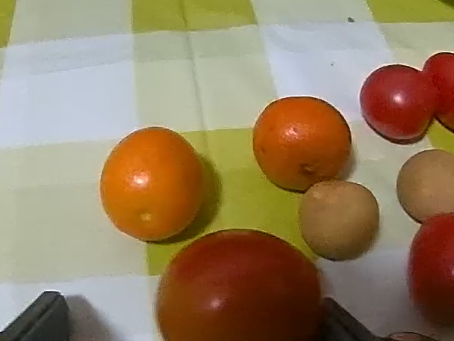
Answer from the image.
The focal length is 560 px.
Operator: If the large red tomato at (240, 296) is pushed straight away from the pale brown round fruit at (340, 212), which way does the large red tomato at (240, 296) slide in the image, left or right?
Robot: Left.
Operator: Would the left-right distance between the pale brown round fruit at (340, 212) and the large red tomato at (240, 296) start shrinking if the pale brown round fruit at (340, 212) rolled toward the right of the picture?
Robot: No.
